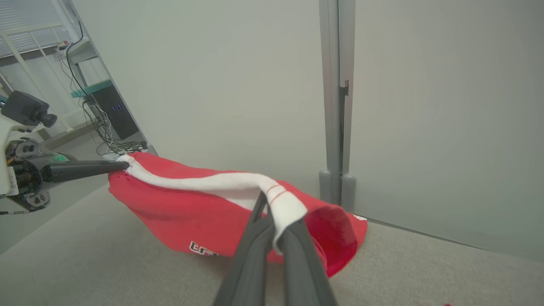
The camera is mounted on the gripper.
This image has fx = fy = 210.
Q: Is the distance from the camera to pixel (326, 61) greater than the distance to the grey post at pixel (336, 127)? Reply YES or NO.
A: NO
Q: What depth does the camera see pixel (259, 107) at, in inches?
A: Roughly 25.1 inches
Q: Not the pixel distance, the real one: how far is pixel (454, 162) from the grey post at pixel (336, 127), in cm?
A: Roughly 27.4 centimetres
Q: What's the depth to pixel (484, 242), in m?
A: Roughly 0.516 metres
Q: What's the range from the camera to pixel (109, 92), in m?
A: Roughly 1.703 metres
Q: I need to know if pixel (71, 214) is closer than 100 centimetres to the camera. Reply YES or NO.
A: YES
